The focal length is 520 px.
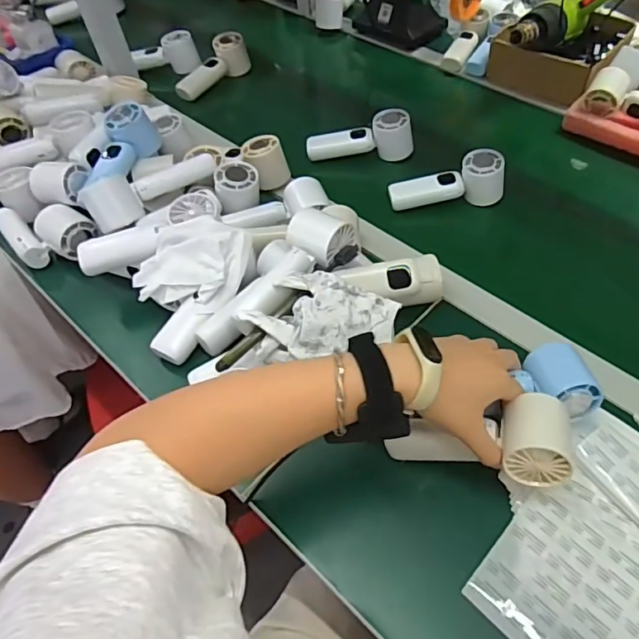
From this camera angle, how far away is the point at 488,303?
1.853ft

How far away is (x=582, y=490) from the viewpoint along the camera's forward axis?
434mm

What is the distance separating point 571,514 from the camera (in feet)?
1.380

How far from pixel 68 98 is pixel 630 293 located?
0.785 metres

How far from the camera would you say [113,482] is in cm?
31.1

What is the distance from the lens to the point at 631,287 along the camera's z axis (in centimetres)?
56.8

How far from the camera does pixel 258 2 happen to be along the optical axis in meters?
1.134

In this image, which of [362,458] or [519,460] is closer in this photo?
[519,460]

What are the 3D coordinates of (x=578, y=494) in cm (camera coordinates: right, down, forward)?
(22.4, 15.0, 43.2)

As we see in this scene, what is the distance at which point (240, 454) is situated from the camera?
0.363 m

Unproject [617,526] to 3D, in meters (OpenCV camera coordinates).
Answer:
(0.247, 0.171, 0.413)

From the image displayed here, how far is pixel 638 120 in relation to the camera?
69.7 centimetres

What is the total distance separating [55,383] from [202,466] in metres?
0.518

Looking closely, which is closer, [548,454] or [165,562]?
[165,562]

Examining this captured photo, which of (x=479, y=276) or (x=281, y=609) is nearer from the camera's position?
(x=281, y=609)

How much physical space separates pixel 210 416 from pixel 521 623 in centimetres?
28.0

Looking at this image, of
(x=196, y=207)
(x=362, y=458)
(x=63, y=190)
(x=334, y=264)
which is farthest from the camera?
(x=63, y=190)

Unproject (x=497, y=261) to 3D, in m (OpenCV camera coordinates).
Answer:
(0.239, -0.078, 0.664)

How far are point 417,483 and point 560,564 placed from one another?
0.424ft

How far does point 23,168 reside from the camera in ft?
2.260

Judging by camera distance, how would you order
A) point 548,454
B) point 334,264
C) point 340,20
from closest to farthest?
point 548,454
point 334,264
point 340,20

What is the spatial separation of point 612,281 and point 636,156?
0.245 m

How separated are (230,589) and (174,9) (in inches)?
59.14
